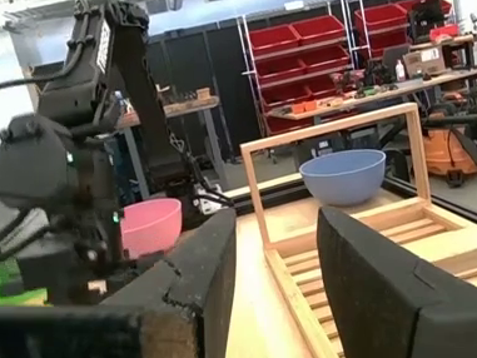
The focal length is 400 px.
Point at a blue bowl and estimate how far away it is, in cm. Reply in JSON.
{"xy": [343, 174], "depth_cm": 65.8}
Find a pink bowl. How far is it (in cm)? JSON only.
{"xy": [149, 209], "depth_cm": 73.9}
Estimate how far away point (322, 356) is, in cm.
34.8
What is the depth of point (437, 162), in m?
2.96
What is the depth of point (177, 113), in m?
2.65
